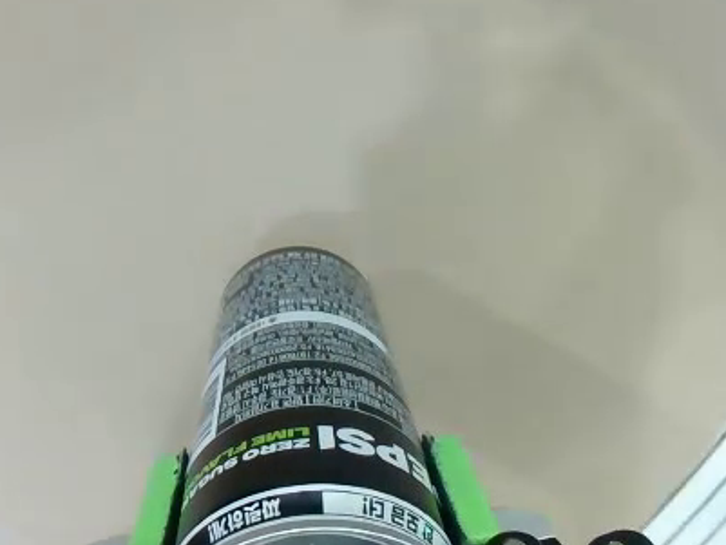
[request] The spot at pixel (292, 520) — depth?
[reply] Around 3.9 inches.
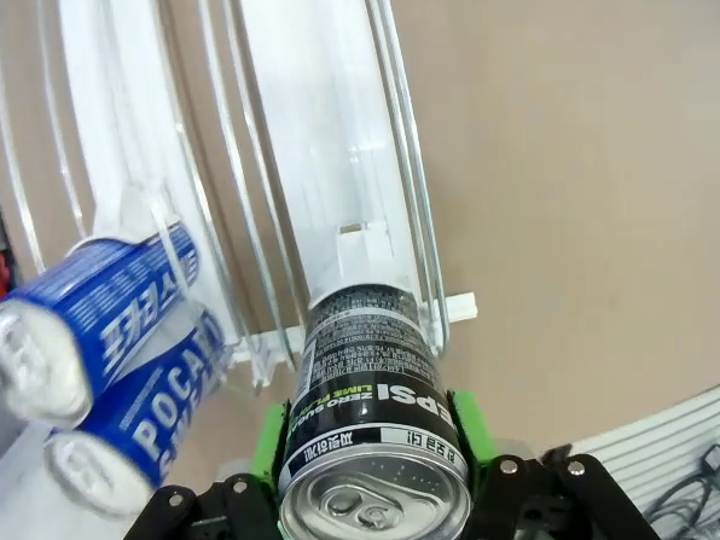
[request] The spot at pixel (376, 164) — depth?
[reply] Around 9.3 inches.
